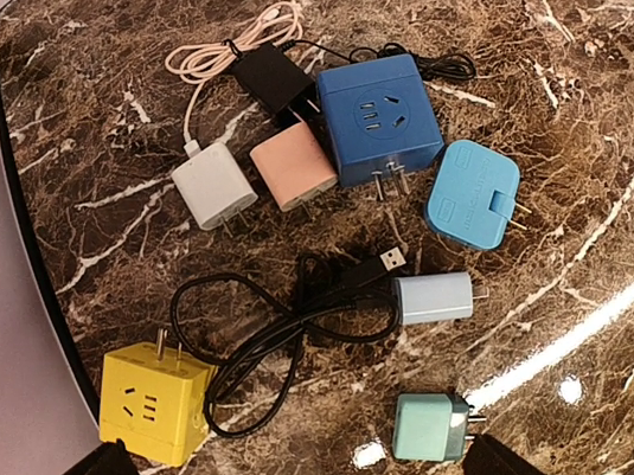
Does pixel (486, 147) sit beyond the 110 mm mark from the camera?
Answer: yes
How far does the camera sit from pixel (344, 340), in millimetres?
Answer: Looks like 230 mm.
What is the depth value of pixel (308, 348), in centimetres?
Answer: Looks like 26.3 cm.
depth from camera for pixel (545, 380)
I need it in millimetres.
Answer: I'd estimate 249 mm.
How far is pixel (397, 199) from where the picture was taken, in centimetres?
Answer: Somewhere near 26.8 cm.
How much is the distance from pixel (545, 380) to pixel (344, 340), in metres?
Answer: ~0.157 m
